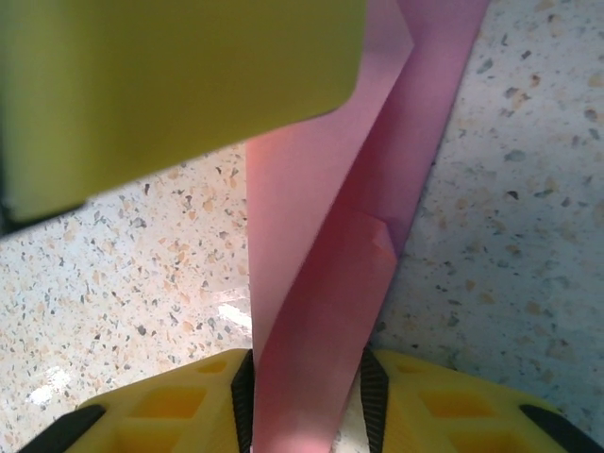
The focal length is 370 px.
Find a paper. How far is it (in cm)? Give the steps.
Position in the image: (336, 178)
Edge pixels: (248, 183), (405, 238)
Apparent size = √((405 − 248)² + (238 − 183)²) = 166 px
Physical size ≈ 4.2 cm
Distance = focal length × physical size / apparent size = 370 × 4.2 / 166 = 9.4 cm
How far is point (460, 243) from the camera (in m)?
0.084
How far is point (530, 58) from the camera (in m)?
0.076
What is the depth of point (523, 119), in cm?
7.8
